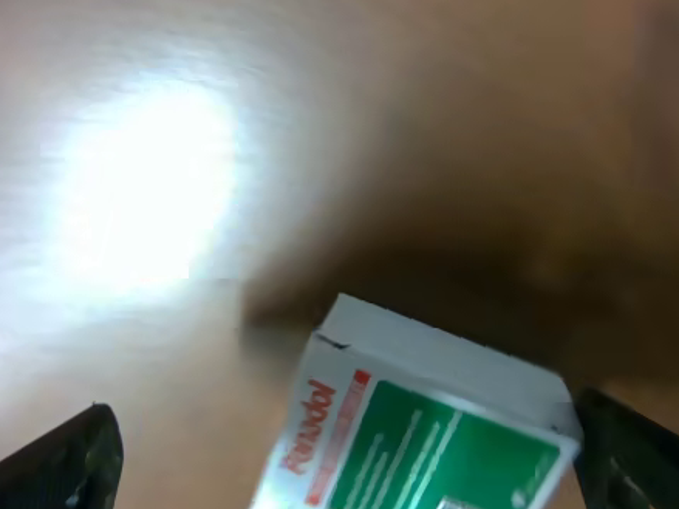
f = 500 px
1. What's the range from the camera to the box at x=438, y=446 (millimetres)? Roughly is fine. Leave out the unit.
89
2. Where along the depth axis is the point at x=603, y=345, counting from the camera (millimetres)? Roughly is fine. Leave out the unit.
108
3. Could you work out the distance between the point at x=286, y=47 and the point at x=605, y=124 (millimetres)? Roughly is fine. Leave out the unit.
62
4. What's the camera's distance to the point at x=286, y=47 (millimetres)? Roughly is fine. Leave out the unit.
97
